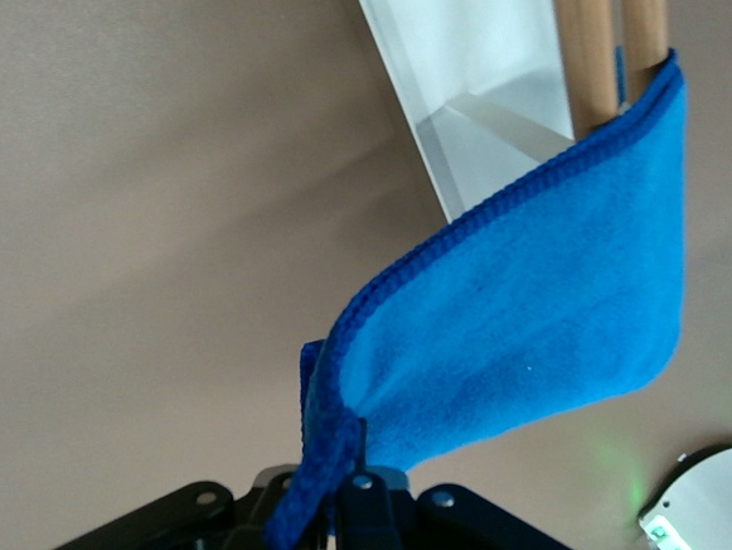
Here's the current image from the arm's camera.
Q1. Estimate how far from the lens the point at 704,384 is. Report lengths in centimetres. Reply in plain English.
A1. The point at 704,384 has a depth from the camera of 47.8 centimeters.

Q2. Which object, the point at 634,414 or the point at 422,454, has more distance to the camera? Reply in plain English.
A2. Of the point at 634,414 and the point at 422,454, the one farther from the camera is the point at 634,414.

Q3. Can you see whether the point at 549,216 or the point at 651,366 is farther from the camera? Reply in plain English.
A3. Of the point at 549,216 and the point at 651,366, the one farther from the camera is the point at 651,366.

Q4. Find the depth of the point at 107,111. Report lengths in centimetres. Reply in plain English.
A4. Seen from the camera, the point at 107,111 lies at a depth of 24.4 centimeters.

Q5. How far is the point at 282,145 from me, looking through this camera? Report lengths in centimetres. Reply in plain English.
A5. The point at 282,145 is at a depth of 27.1 centimeters.

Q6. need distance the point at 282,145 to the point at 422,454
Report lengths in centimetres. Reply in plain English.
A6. The straight-line distance between the point at 282,145 and the point at 422,454 is 18.2 centimeters.

